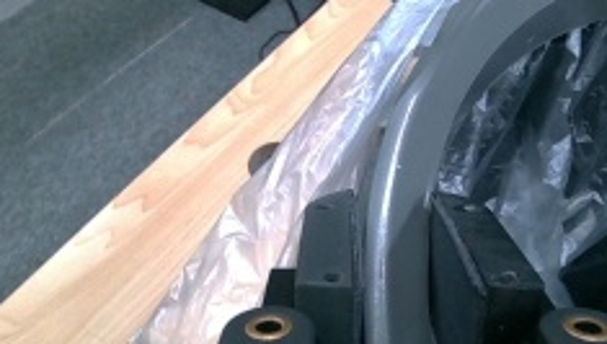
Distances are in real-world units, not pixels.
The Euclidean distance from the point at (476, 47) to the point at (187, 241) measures 0.33 m.
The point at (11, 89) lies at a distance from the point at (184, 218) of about 1.20 m.
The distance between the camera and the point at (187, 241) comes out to 0.43 m.
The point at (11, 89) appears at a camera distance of 1.44 m.
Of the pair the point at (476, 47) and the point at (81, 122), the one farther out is the point at (81, 122).
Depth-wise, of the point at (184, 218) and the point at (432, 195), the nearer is the point at (432, 195).
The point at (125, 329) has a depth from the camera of 0.38 m.
